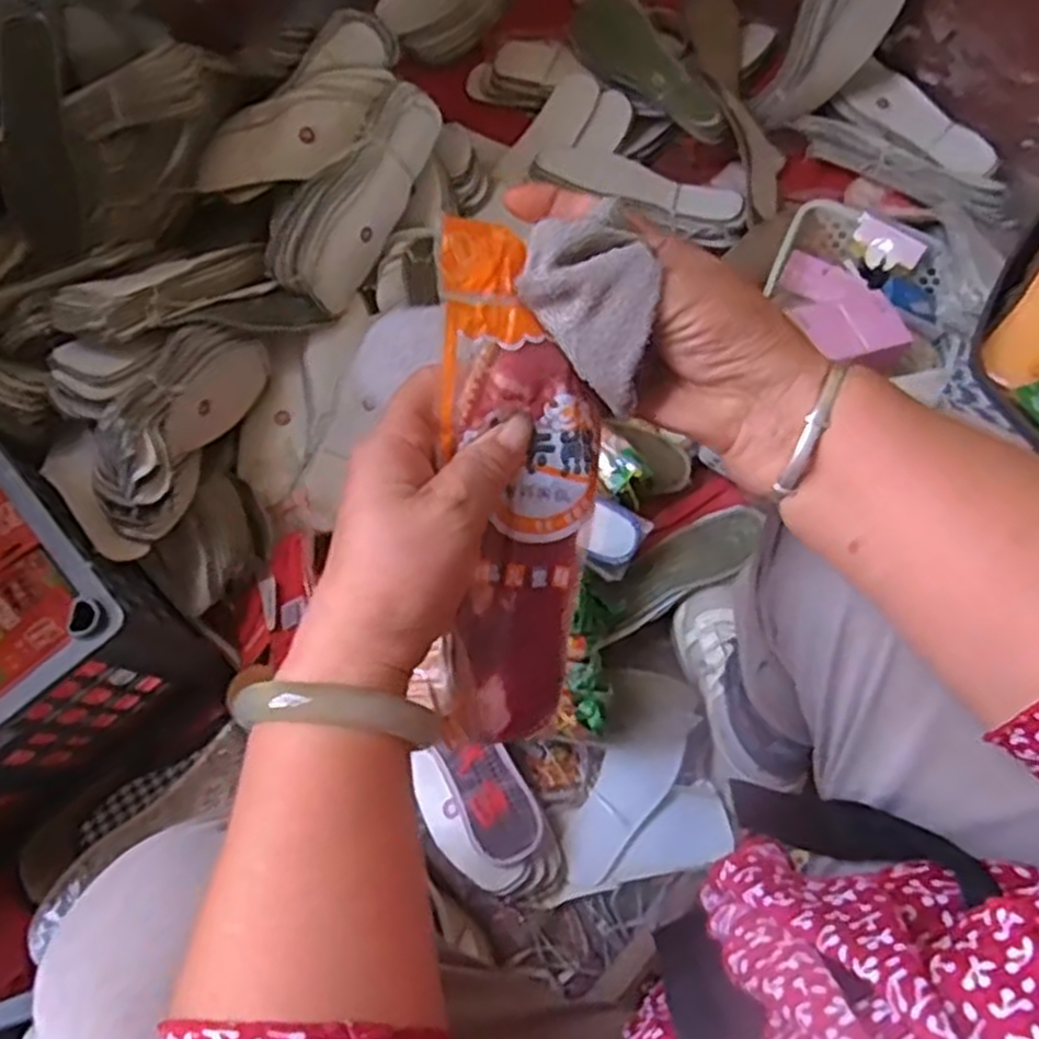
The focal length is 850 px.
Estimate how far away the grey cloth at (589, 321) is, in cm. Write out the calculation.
Opposite edges: (526, 237), (637, 394)
Real size ≈ 7.6 cm
Size in the image = sqrt((637 - 526)^2 + (394 - 237)^2) = 192 px
Distance = focal length * real size / size in the image = 850 * 7.6 / 192 = 33.6 cm
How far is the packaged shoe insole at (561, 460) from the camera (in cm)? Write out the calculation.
Opposite edges: (501, 224), (504, 742)
Real size ≈ 21.0 cm
Size in the image = sqrt((504 - 501)^2 + (742 - 224)^2) = 518 px
Distance = focal length * real size / size in the image = 850 * 21.0 / 518 = 34.5 cm
